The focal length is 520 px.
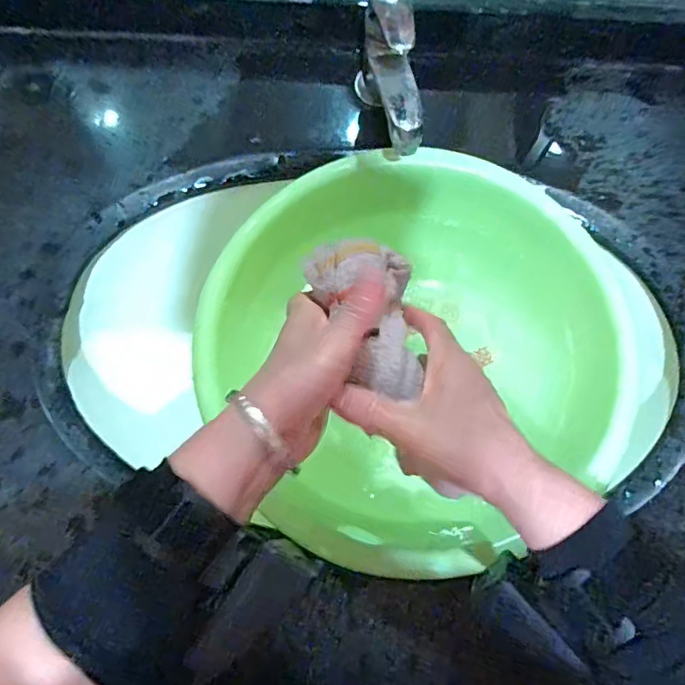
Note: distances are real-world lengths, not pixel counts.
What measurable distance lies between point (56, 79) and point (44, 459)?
0.335m

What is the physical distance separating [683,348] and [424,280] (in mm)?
232

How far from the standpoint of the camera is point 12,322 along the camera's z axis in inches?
16.25

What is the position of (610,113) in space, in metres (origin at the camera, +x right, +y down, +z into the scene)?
(0.242, -0.207, 0.470)

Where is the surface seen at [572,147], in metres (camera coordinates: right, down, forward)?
(0.204, -0.173, 0.462)

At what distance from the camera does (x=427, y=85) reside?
47.4 centimetres

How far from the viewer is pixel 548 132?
46.3 centimetres

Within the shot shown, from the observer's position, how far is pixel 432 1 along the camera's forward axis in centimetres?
42.8

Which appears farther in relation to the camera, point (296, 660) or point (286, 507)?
point (286, 507)

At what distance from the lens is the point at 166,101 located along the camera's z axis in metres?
0.458

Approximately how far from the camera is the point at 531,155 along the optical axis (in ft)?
1.525

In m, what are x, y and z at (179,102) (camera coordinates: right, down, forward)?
(-0.144, -0.211, 0.458)

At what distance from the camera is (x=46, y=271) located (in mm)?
425

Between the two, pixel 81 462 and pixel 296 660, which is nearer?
pixel 296 660

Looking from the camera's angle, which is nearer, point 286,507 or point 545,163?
point 286,507

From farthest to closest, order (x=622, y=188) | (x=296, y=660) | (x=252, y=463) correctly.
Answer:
(x=622, y=188) → (x=296, y=660) → (x=252, y=463)

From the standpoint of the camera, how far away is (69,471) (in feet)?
1.268

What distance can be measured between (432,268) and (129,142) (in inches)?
11.78

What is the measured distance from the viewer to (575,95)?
473 mm

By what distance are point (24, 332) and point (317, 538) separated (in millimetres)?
280

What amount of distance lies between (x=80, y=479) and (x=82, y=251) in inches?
7.29

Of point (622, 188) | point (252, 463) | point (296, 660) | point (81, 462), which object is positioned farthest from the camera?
point (622, 188)

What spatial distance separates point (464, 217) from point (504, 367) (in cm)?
14.7
